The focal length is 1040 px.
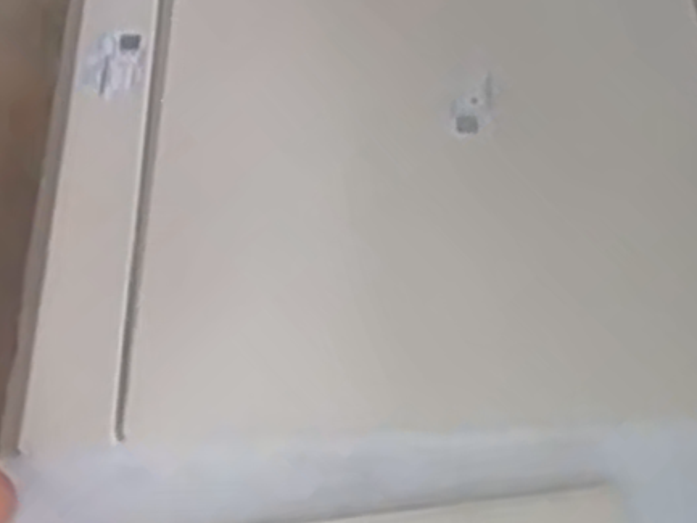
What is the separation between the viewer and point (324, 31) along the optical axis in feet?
2.348

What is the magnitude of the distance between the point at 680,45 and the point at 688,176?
0.107 metres

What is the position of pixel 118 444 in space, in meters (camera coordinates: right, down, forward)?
(-0.125, 0.100, 0.596)

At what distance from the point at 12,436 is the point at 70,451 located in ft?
0.109

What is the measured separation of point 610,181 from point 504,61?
11.9 centimetres

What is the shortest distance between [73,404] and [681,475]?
1.114 ft

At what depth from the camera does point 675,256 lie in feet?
2.036

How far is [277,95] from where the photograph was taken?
697 mm

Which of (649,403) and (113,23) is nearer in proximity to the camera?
(649,403)

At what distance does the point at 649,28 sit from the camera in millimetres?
708

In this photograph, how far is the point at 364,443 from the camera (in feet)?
1.960

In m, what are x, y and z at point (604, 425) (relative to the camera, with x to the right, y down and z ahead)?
(0.146, 0.093, 0.589)

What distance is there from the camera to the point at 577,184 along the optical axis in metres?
0.652

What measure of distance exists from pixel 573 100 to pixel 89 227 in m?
0.323

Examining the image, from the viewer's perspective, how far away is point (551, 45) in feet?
2.359

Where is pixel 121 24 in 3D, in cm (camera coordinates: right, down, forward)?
(-15.4, -16.2, 72.1)

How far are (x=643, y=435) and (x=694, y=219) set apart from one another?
0.141 meters

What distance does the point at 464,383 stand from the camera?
2.017 ft

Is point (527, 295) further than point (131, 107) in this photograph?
No

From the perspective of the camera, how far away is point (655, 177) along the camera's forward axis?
64.5 cm

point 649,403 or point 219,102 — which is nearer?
point 649,403
